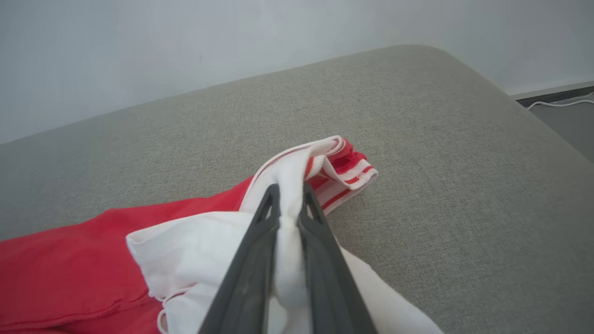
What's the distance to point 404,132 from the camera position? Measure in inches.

9.0 inches

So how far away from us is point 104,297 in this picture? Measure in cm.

15.1 centimetres

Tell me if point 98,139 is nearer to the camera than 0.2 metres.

nope

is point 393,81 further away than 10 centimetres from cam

yep

